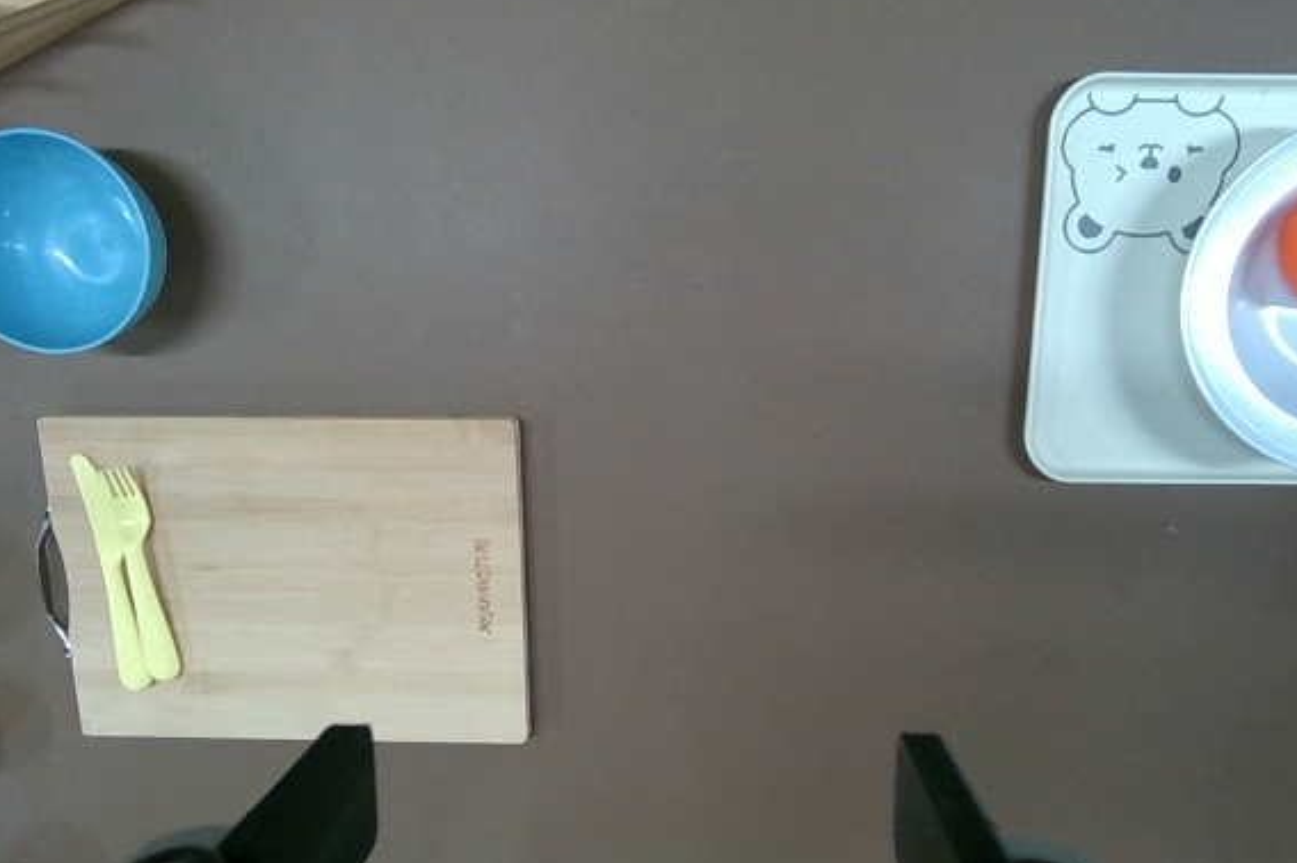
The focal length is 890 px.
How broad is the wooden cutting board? around 12.8 inches
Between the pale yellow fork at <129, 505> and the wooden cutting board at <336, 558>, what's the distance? around 5.7 inches
